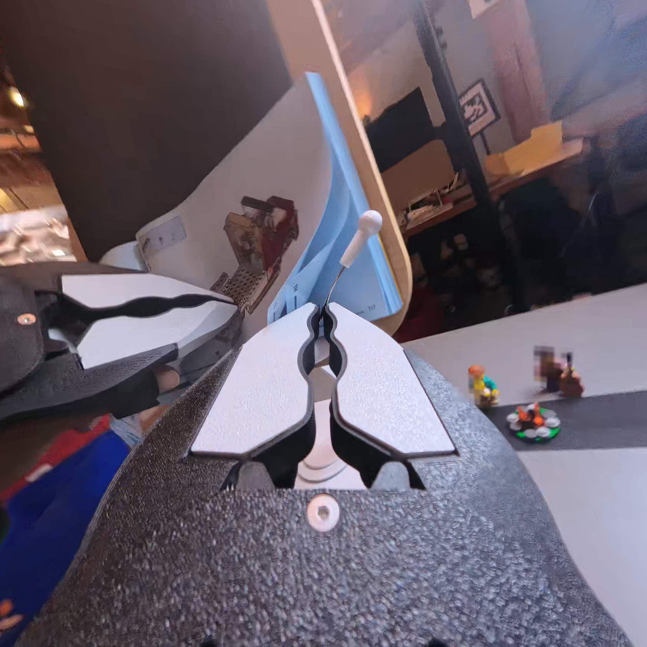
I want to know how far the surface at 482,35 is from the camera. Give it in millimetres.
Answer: 1753
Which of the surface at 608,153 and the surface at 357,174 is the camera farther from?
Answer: surface at 608,153
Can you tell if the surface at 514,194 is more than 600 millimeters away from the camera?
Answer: yep
